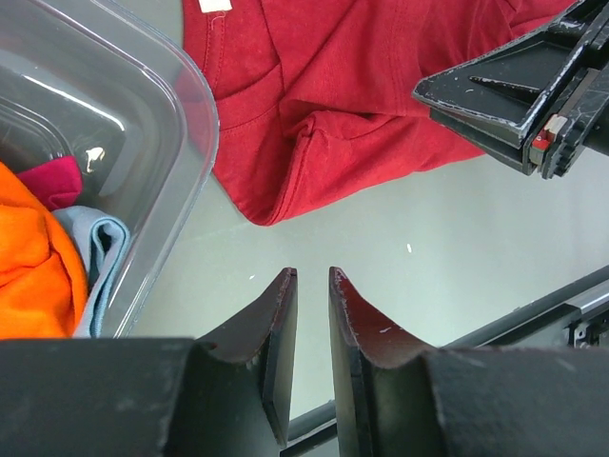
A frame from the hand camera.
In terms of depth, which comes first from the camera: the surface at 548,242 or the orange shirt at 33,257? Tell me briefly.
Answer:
The orange shirt at 33,257 is closest.
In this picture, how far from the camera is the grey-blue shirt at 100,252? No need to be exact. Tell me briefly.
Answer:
Close to 0.19 meters.
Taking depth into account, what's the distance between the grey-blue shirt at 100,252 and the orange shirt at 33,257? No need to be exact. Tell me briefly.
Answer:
Roughly 0.03 meters.
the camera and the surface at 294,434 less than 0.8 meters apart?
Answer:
yep
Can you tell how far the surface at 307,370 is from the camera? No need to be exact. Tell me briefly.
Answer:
0.32 meters, roughly.
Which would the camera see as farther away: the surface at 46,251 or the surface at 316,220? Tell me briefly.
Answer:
The surface at 316,220 is more distant.
